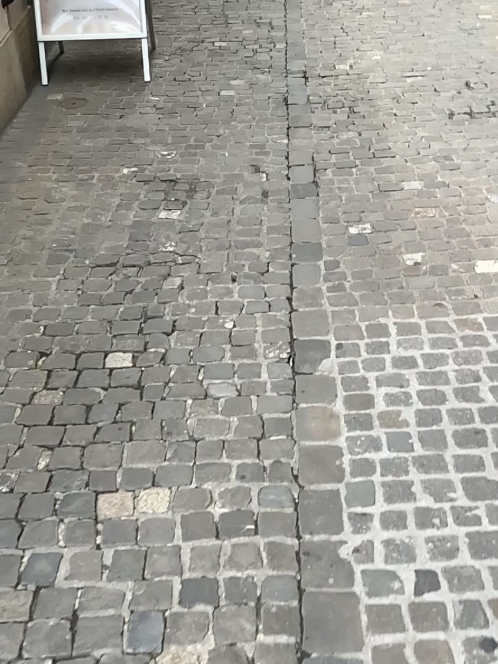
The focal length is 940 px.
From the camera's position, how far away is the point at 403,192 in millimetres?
4086

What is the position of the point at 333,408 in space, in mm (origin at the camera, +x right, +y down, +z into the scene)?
(247, 224, 2739)

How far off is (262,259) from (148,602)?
1.73m

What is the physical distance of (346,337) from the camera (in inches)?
121

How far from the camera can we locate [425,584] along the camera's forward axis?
2.13m

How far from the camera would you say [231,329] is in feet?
10.4

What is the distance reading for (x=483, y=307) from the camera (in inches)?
126

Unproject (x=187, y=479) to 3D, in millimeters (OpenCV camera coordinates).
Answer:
(-162, 391, 2502)

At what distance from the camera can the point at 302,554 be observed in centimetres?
225

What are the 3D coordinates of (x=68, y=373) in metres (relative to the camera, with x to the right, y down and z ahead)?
(-0.56, 0.13, 2.97)

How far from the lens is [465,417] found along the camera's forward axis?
2666 mm

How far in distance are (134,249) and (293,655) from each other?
207 cm

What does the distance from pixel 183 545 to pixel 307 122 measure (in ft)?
10.3

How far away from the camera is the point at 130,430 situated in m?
2.70

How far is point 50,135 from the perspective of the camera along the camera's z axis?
191 inches
